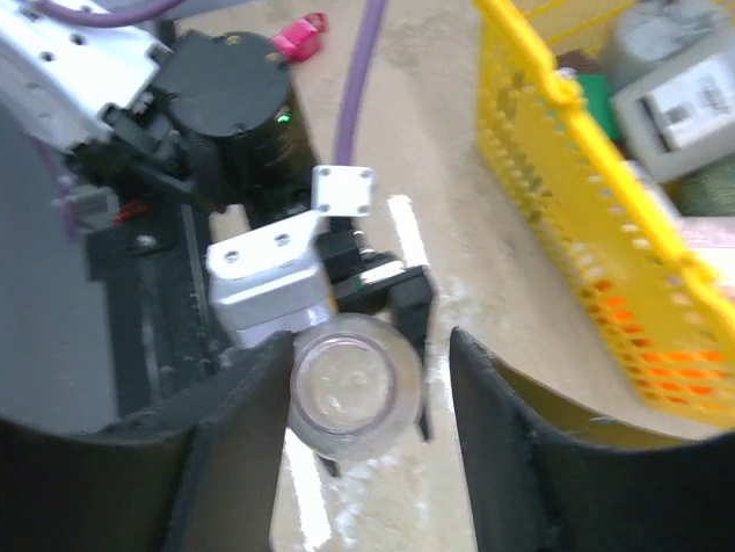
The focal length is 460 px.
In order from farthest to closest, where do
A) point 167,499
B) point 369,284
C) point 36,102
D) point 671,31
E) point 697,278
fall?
point 671,31 → point 36,102 → point 697,278 → point 369,284 → point 167,499

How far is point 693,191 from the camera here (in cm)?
46.2

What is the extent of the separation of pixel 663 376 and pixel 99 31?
49.8 cm

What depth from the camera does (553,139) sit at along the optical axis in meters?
0.383

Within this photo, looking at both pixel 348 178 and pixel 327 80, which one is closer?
pixel 348 178

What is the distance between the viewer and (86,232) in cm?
58.0

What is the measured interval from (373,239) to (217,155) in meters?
0.355

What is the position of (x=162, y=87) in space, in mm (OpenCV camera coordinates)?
(-92, -85, 207)

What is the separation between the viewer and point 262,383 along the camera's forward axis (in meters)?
0.106

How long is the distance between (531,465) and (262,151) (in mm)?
186

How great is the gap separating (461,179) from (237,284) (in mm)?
459

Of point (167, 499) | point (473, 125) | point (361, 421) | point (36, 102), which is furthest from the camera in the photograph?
point (473, 125)

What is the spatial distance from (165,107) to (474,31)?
0.553 meters

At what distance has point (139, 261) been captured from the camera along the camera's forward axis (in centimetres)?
56.5

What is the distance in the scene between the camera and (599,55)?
0.511m

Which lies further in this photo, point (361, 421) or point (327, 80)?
point (327, 80)

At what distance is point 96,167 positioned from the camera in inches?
18.83

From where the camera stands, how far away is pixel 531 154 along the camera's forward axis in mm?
437

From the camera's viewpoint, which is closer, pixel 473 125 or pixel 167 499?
pixel 167 499

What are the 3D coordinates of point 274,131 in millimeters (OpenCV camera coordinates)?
(-42, -66, 209)

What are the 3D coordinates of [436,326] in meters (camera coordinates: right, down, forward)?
(0.080, 0.058, 0.525)

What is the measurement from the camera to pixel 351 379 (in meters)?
0.167

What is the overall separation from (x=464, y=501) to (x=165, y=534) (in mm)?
472
